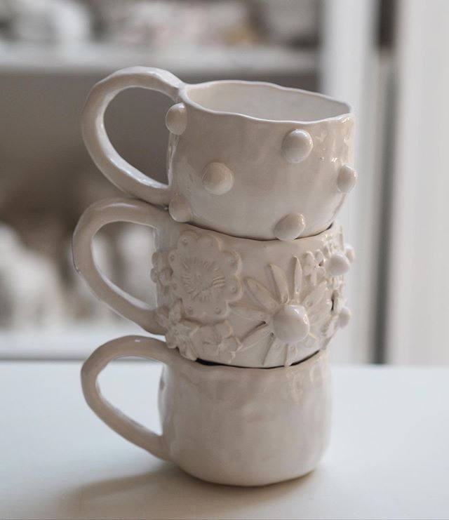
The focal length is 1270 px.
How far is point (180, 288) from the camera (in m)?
0.638
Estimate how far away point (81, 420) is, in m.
0.729
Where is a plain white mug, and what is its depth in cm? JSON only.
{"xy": [224, 414], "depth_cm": 64.8}
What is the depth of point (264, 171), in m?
0.608
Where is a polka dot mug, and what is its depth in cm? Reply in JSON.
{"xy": [236, 155], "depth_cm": 60.8}
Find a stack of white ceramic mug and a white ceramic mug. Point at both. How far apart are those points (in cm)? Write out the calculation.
Stack of white ceramic mug: pixel (231, 272), depth ≈ 62.3 cm
White ceramic mug: pixel (227, 287), depth ≈ 62.3 cm
Difference across the image ≈ 0.7 cm
Depth difference = 62.3 − 62.3 = 0.0 cm
Distance = √(difference across the image² + depth difference²) = √(0.7² + 0.0²) = 0.7 cm
